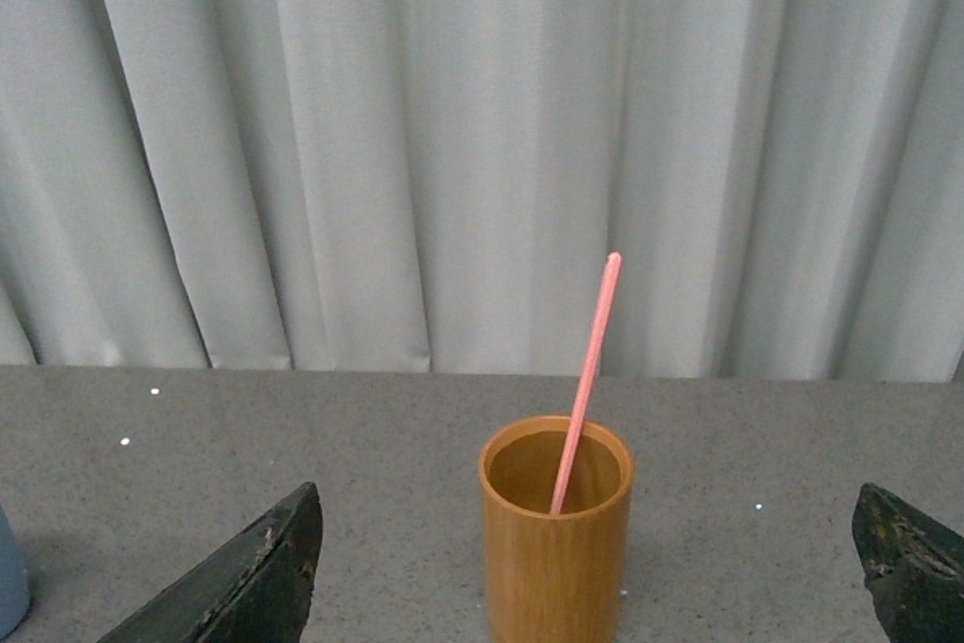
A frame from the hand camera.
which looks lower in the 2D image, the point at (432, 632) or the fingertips the point at (432, 632)
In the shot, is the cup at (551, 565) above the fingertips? no
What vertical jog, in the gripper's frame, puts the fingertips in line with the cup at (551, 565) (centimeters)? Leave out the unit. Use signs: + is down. 18.4
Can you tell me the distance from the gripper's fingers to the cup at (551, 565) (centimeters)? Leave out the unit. 23.9
